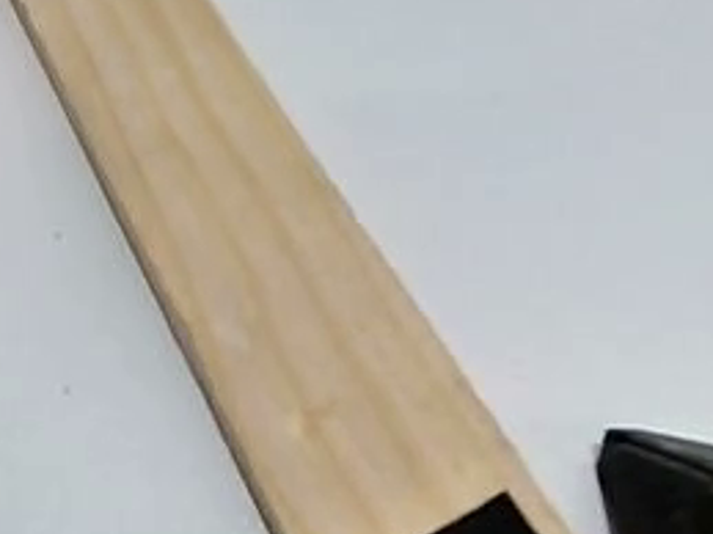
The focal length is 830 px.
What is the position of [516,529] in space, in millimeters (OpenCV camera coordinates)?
(15, 25, 79)

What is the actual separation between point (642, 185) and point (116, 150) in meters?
0.07

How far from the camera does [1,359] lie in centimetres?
10.2

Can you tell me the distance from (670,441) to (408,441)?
0.03 meters

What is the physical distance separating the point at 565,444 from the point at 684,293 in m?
0.03

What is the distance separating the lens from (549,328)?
0.341 feet

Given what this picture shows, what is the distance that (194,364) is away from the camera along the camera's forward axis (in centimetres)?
9.5

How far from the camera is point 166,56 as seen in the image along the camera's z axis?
0.396 ft

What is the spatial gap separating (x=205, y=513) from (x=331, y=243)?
35 millimetres

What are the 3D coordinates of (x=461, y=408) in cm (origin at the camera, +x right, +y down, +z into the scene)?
(1.1, 1.5, 8.8)

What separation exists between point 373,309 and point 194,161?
0.03 m

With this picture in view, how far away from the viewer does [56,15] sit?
4.98 inches

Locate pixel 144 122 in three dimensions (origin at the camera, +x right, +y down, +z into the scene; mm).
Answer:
(-28, -19, 113)

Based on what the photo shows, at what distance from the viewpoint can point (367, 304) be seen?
0.316ft

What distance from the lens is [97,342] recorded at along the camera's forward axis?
0.341 ft

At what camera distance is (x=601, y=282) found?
108 millimetres

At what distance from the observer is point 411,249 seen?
4.44 inches
